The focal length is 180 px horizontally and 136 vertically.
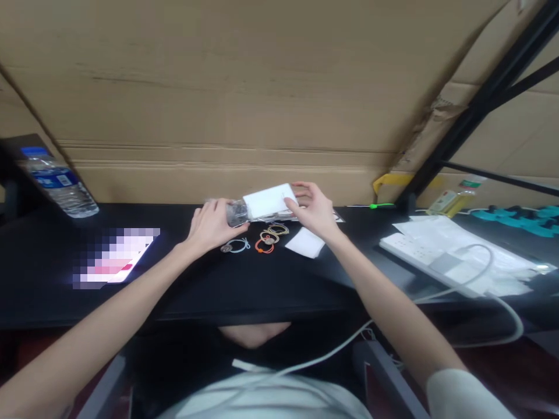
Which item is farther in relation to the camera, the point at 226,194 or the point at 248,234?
the point at 226,194

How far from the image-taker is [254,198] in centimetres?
38.6

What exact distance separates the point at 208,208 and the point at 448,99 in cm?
64.3

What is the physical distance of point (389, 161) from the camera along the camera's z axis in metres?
0.584

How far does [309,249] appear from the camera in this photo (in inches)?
16.44

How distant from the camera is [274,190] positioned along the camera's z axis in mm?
380

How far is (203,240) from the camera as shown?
32.3cm

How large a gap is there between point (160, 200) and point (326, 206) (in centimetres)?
50.1

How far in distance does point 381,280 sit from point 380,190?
1.471 feet

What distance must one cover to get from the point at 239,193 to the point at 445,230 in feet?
1.953

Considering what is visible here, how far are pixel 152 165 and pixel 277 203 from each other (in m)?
0.401

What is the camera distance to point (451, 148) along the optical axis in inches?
20.18

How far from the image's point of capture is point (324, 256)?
1.331ft

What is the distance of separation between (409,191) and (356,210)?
183mm

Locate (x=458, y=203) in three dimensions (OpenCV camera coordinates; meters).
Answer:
(0.574, -0.026, 0.624)

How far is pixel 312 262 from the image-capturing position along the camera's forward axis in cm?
39.5

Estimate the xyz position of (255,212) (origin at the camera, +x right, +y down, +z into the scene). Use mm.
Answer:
(-53, 7, 390)

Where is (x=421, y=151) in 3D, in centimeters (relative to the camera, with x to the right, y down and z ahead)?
(39.1, -21.3, 52.1)

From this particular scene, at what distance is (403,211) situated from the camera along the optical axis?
2.085 ft
